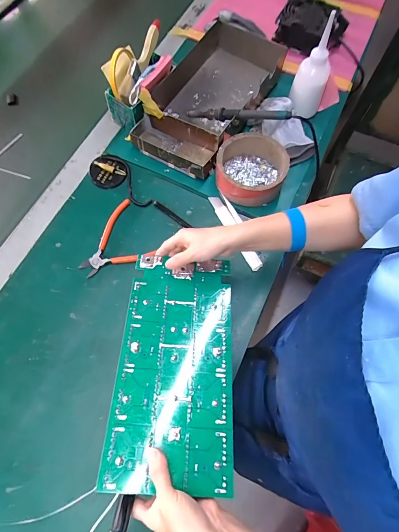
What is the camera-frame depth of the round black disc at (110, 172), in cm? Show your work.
Edge pixels: (88, 172), (127, 172)
Actual size across the view ≈ 7.2 cm
Size in the image = 127 - 88 = 39 px
Focal length ≈ 300 px
Depth = focal length · actual size / size in the image = 300 · 7.2 / 39 = 55.4 cm
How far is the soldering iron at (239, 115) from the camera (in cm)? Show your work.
Edge pixels: (186, 114), (291, 114)
Actual size across the view ≈ 18.7 cm
Size in the image = 291 - 186 = 105 px
Depth = focal length · actual size / size in the image = 300 · 18.7 / 105 = 53.4 cm
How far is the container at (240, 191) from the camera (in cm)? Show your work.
Edge pixels: (215, 168), (289, 168)
Actual size across the view ≈ 13.2 cm
Size in the image = 289 - 215 = 74 px
Depth = focal length · actual size / size in the image = 300 · 13.2 / 74 = 53.5 cm
